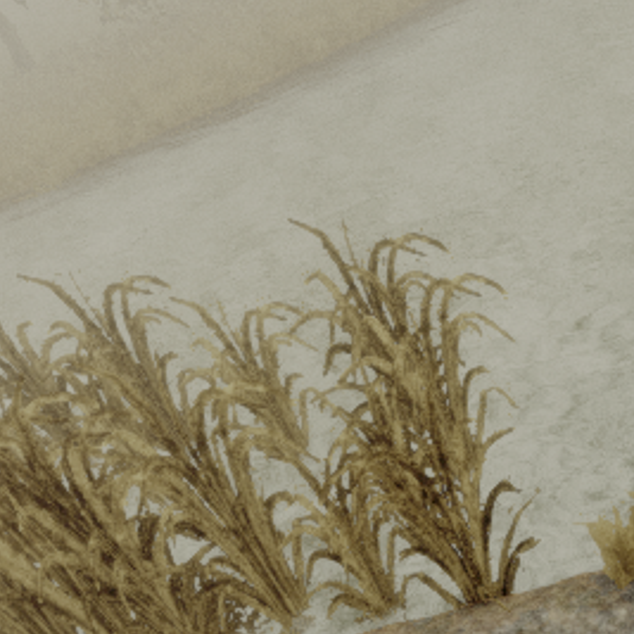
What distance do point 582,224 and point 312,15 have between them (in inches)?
474

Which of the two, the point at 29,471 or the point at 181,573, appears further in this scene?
the point at 181,573

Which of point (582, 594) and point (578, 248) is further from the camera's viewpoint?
point (578, 248)

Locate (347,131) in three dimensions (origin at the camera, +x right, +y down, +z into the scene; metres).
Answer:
(0.59, -2.61, 12.21)

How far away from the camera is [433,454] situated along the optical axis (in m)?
3.45

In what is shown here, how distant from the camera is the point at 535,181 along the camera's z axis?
8.48m

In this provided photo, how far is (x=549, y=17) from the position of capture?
13557 millimetres

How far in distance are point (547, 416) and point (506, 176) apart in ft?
14.3

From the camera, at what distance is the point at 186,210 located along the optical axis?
465 inches

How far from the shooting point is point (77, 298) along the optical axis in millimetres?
10487

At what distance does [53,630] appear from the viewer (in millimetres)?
4248

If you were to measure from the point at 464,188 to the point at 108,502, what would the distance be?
20.0ft

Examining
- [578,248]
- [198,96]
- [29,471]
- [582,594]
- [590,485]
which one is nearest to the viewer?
[582,594]

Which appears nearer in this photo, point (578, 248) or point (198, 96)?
point (578, 248)

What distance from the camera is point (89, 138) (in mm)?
15319

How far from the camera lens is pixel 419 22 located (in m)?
16.2

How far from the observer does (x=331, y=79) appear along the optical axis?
14863 millimetres

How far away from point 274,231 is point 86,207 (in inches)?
180

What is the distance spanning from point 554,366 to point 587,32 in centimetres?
848

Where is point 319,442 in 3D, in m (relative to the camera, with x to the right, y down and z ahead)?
(0.04, 1.00, 5.99)

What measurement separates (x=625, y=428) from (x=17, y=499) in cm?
352

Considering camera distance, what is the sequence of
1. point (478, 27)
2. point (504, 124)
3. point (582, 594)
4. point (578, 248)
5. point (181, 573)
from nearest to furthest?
point (582, 594)
point (181, 573)
point (578, 248)
point (504, 124)
point (478, 27)

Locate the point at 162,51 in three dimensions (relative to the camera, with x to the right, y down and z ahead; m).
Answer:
(-3.21, -5.83, 20.49)
